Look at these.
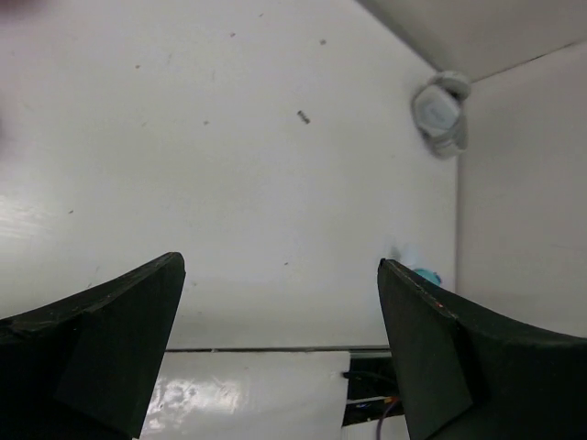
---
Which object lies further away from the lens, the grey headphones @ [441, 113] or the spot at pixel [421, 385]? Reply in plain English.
Checking the grey headphones @ [441, 113] against the spot at pixel [421, 385], the farther from the camera turns out to be the grey headphones @ [441, 113].
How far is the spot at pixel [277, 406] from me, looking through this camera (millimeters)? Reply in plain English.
Along the camera's viewing axis, the spot at pixel [277, 406] is 536 mm out.
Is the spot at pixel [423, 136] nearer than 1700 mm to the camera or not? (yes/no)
yes
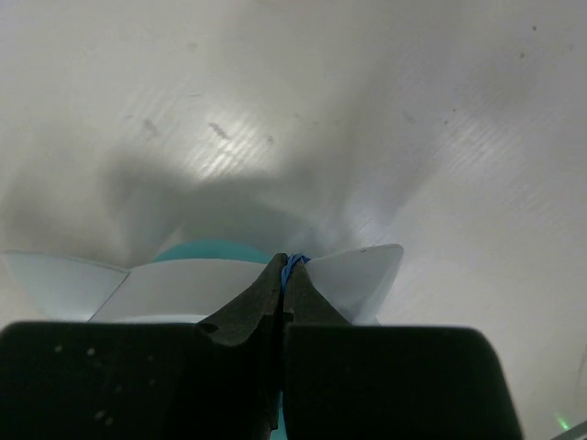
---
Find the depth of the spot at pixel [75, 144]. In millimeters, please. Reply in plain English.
In this image, the depth of the spot at pixel [75, 144] is roughly 197 mm.
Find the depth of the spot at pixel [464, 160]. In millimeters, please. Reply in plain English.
Judging by eye, the spot at pixel [464, 160] is 198 mm from the camera.
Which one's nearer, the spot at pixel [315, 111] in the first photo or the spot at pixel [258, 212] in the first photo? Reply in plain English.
When the spot at pixel [315, 111] in the first photo and the spot at pixel [258, 212] in the first photo are compared by distance to the camera, the closer is the spot at pixel [258, 212] in the first photo.
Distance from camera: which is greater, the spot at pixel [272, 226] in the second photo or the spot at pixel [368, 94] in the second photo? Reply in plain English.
Between the spot at pixel [272, 226] in the second photo and the spot at pixel [368, 94] in the second photo, the object deeper in the scene is the spot at pixel [272, 226] in the second photo.
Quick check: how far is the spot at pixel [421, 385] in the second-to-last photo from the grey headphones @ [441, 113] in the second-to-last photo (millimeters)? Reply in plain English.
Between the spot at pixel [421, 385] in the second-to-last photo and the grey headphones @ [441, 113] in the second-to-last photo, the distance is 821 mm.
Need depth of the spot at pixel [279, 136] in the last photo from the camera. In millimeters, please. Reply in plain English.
The depth of the spot at pixel [279, 136] in the last photo is 194 mm.
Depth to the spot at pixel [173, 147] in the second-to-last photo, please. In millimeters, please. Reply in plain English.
The image puts the spot at pixel [173, 147] in the second-to-last photo at a depth of 472 mm.
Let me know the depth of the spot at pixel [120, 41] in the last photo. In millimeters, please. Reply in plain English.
Along the camera's viewing axis, the spot at pixel [120, 41] in the last photo is 175 mm out.
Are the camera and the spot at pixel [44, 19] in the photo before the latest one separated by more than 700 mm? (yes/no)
no
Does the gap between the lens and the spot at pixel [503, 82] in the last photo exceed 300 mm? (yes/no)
no
